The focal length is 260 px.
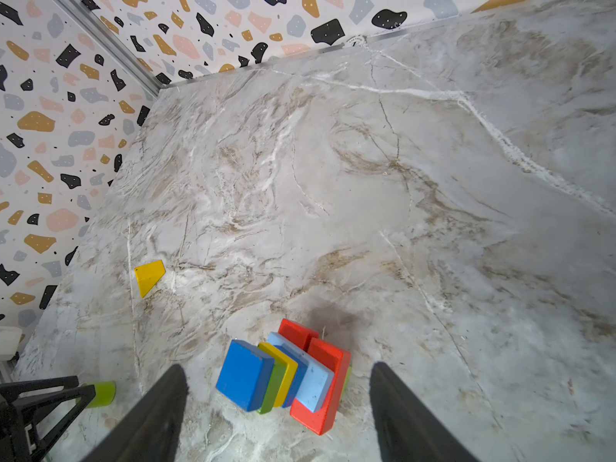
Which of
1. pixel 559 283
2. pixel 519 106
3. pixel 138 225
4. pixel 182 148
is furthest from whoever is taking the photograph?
pixel 182 148

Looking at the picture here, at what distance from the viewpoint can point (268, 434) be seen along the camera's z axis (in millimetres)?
257

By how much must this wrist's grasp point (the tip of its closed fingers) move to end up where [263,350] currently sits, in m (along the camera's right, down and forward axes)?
(-0.022, 0.035, 0.100)

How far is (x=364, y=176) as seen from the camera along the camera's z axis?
32.2 cm

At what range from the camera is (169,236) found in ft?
1.402

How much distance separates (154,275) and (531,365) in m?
0.445

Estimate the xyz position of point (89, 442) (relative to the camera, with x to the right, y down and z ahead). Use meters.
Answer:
(-0.310, 0.281, 0.335)

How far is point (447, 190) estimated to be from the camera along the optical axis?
0.279 meters

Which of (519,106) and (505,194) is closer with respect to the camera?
(505,194)

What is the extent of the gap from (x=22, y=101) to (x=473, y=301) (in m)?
0.845

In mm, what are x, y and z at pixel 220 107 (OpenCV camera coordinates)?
(-180, -235, 507)

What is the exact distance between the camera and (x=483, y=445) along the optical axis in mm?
204

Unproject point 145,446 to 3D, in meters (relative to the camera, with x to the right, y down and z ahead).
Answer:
(-0.042, 0.051, 0.062)

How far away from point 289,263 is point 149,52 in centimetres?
64.6

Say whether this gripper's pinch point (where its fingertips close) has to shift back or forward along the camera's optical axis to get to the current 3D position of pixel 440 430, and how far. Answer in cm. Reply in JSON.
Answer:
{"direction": "back", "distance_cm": 2.6}

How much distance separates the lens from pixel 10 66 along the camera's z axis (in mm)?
459

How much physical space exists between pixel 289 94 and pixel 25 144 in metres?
0.587

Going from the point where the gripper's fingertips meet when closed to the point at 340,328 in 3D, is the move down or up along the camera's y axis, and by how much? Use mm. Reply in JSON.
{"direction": "down", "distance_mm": 42}

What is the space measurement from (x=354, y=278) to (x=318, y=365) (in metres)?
0.100

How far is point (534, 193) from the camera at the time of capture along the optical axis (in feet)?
0.823

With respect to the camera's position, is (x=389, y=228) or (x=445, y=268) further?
(x=389, y=228)

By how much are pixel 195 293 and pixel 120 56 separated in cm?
63.8

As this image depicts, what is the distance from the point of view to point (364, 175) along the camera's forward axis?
32.3 centimetres

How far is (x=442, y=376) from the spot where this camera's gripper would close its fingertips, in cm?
18.8

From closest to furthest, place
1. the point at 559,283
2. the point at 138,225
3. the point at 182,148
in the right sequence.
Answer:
the point at 559,283, the point at 138,225, the point at 182,148

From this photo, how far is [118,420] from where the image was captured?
330 millimetres

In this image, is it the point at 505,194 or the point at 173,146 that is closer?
the point at 505,194
